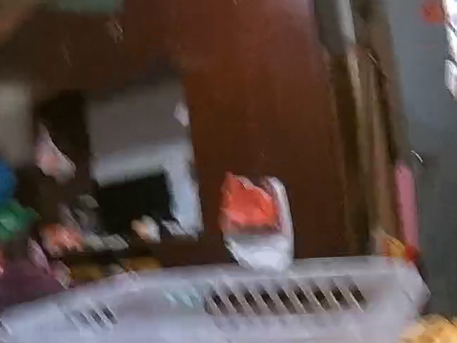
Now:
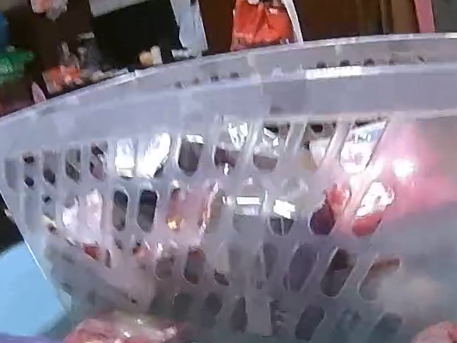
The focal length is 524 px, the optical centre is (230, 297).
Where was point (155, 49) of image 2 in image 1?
[147, 218]
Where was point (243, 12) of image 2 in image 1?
[237, 196]
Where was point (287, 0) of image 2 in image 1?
[278, 182]
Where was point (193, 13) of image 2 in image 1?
[190, 190]
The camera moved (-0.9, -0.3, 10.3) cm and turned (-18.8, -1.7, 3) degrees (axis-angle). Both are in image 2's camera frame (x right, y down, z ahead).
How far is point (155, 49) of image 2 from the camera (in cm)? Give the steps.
In image 1: (147, 218)
Lens distortion: too large to triangulate
Depth by eye: about 269.1 cm
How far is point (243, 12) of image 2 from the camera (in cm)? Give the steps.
In image 1: (237, 196)
Lens distortion: too large to triangulate
Depth by eye: about 218.9 cm
